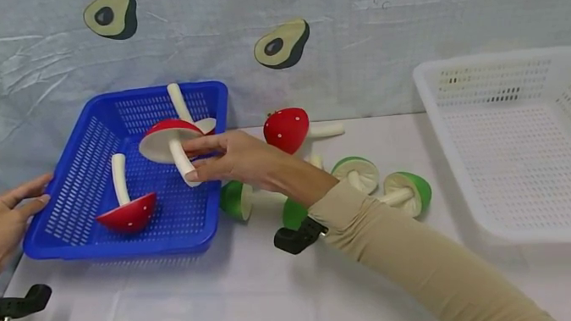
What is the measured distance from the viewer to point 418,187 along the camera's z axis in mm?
577

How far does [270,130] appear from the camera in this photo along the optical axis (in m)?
0.674

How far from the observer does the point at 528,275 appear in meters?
0.542

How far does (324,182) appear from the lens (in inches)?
18.01

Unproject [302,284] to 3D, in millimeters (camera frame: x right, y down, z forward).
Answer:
(21, 184, 568)

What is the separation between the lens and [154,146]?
1.883 ft

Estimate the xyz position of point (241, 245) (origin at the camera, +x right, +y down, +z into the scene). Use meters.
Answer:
(-0.067, 0.139, 0.612)

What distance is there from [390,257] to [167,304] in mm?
325

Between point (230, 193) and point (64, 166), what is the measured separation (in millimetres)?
263

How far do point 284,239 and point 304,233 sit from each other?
0.027 m

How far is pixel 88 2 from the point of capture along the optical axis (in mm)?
551

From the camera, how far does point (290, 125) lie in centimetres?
65.6

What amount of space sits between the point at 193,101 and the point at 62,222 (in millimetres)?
298

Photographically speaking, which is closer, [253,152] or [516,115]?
[253,152]

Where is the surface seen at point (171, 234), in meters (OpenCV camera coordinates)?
(-0.177, 0.127, 0.630)

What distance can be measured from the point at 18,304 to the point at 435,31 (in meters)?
0.698

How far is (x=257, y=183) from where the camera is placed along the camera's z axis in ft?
1.628

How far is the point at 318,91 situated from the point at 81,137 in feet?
1.365

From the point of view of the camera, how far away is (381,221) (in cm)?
42.0
